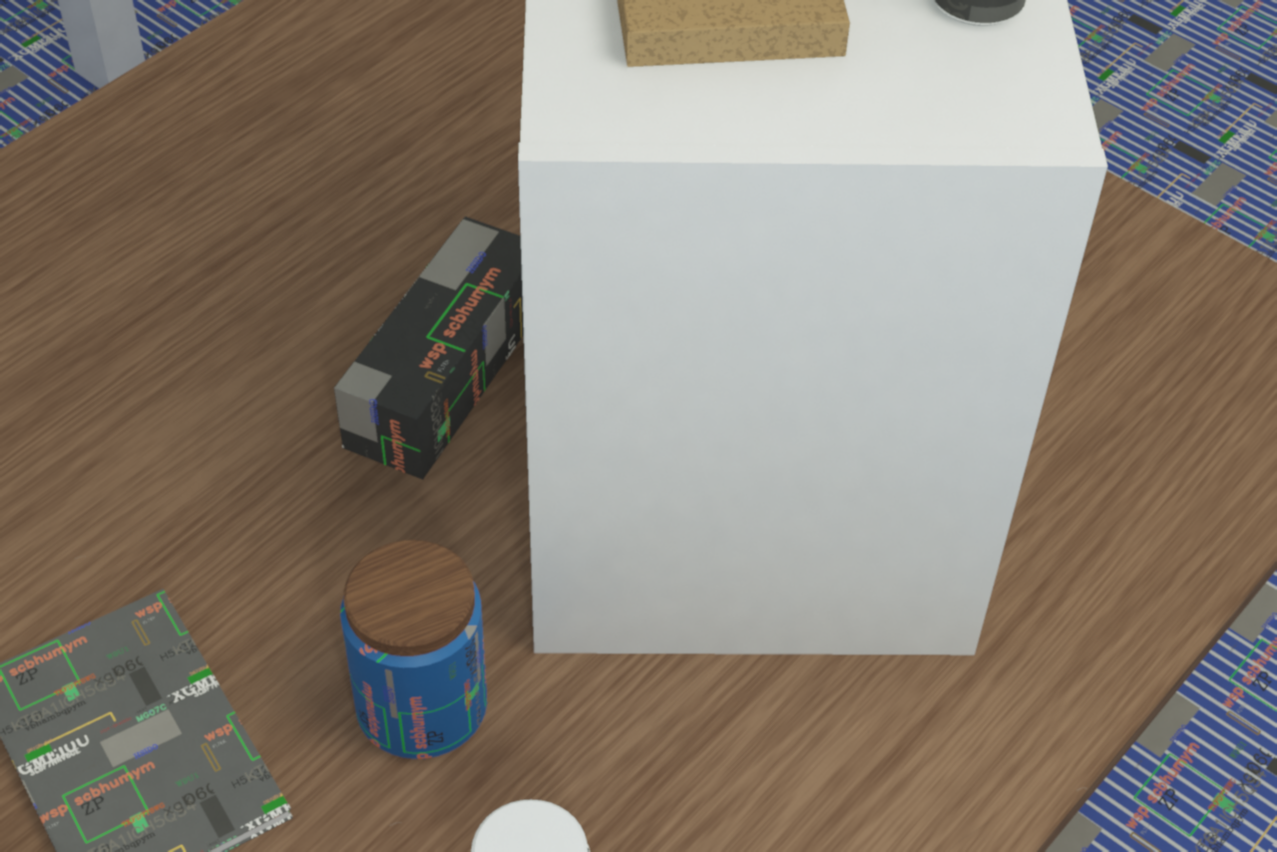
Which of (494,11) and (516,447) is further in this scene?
(494,11)

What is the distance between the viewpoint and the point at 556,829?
1.119 metres

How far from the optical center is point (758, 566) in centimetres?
129.5

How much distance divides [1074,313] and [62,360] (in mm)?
795

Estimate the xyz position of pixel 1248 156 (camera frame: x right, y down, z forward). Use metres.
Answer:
(0.840, -0.372, 2.742)

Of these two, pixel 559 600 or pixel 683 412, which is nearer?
pixel 683 412

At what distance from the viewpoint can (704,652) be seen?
54.03 inches

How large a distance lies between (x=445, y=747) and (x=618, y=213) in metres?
0.427

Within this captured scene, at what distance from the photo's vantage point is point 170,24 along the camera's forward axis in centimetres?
287.2

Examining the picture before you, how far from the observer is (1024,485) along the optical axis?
147.5cm

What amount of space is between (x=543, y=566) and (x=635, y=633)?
3.85 inches

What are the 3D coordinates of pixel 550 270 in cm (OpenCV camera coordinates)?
(-4.8, -8.5, 108.5)

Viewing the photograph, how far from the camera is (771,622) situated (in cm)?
134.4

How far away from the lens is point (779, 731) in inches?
52.52

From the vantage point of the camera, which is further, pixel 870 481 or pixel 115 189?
pixel 115 189

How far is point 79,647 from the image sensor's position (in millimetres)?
1350

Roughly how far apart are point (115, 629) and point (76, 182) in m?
0.469

